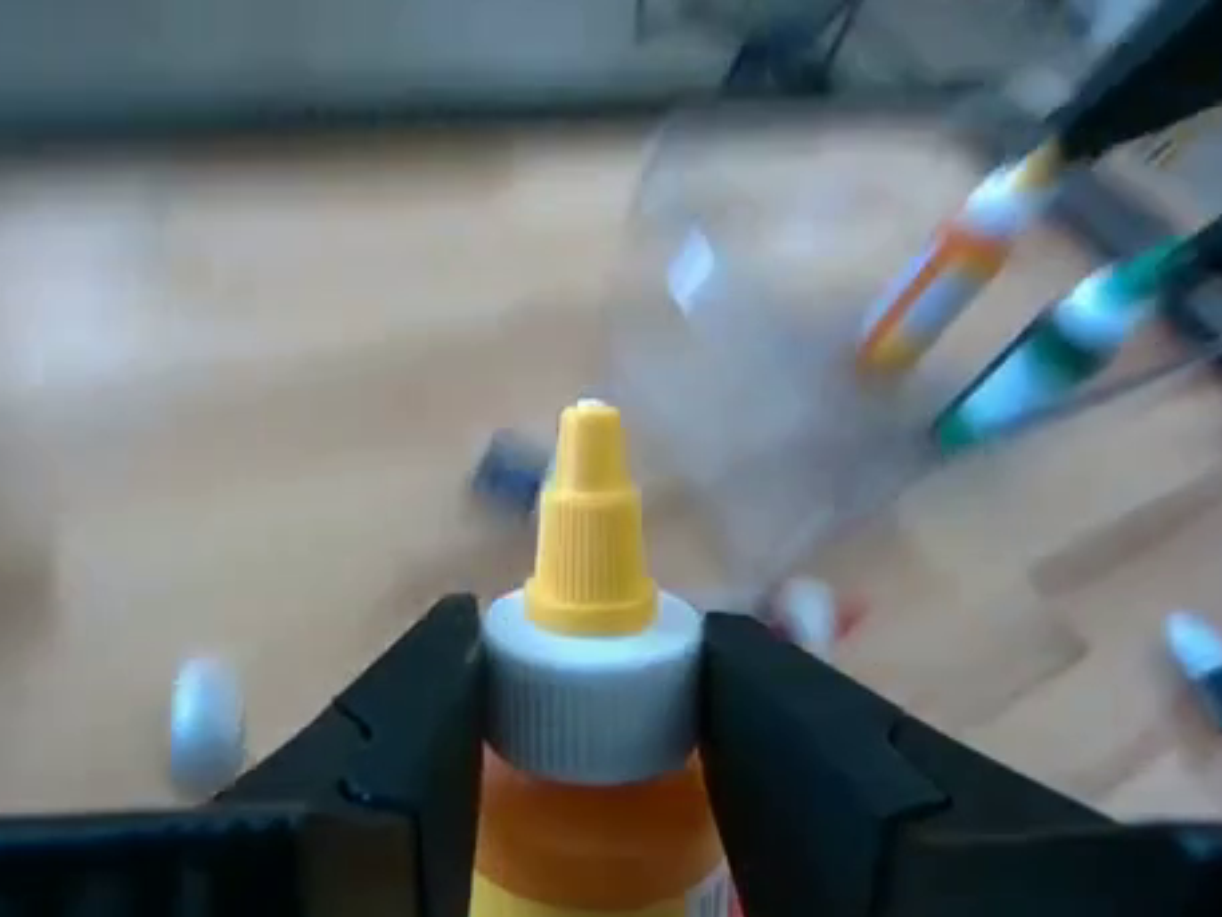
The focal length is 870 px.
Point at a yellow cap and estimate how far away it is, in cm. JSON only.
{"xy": [586, 586], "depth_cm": 9.6}
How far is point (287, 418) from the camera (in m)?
0.34
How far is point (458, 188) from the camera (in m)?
0.45
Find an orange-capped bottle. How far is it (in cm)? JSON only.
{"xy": [600, 886], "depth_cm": 9.6}
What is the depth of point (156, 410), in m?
0.32
